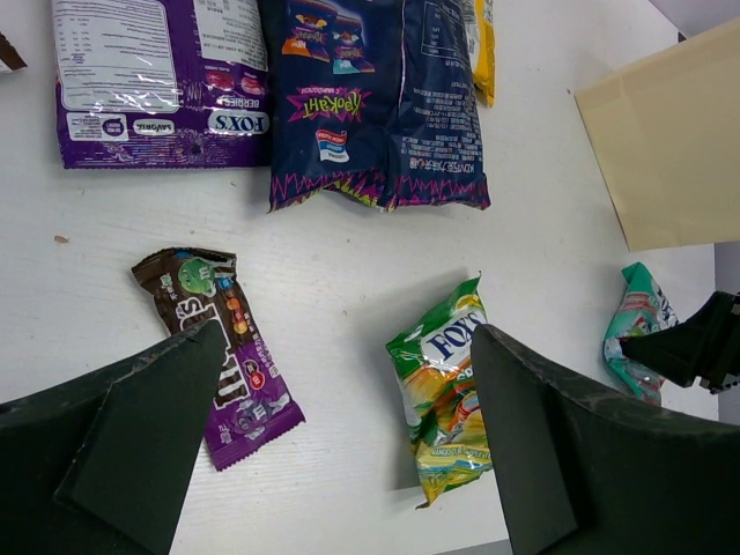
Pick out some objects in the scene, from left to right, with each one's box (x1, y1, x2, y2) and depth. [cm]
- purple candy bag: [52, 0, 271, 169]; 25.3 cm
- purple candy bag: [132, 249, 305, 471]; 29.1 cm
- dark blue snack bag: [260, 0, 402, 209]; 29.0 cm
- yellow snack bag: [386, 279, 491, 505]; 33.1 cm
- dark blue snack bag: [390, 0, 490, 209]; 35.7 cm
- yellow snack bag: [460, 0, 495, 108]; 41.7 cm
- cardboard box: [576, 18, 740, 250]; 46.5 cm

